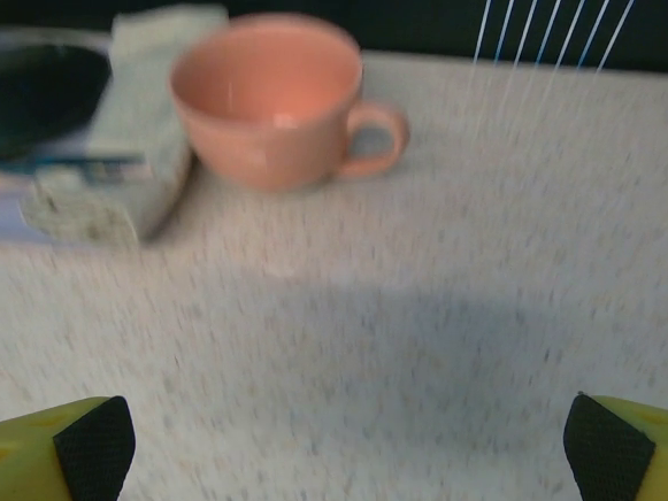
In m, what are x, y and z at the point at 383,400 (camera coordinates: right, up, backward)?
(0.025, -0.075, -0.224)

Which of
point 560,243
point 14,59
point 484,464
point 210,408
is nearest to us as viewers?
point 484,464

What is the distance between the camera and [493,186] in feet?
1.016

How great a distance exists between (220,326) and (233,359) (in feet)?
0.071

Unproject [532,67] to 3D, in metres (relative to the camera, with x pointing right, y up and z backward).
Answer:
(0.178, 0.164, -0.397)

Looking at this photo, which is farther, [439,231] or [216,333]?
[439,231]

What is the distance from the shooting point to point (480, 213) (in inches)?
11.63

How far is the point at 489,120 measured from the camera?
354 mm

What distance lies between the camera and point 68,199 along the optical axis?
25.1 centimetres

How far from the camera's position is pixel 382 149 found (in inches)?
12.53

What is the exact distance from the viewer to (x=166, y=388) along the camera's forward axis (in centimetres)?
23.1

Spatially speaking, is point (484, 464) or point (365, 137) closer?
point (484, 464)

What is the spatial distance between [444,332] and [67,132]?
1.006 feet

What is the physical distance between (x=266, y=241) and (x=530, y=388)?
173 mm

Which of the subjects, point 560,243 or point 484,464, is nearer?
point 484,464

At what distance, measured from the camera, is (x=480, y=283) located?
0.263 metres

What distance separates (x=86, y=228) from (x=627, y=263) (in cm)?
31.9

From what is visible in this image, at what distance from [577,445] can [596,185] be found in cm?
27.0

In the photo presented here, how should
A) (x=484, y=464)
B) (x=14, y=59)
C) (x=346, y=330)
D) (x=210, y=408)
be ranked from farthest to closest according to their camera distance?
(x=14, y=59) > (x=346, y=330) > (x=210, y=408) > (x=484, y=464)

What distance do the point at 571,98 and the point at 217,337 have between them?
0.336 metres

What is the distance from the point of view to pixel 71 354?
9.64 inches

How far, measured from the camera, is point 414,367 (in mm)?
234

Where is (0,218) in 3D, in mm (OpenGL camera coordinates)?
(-222, 21, -300)
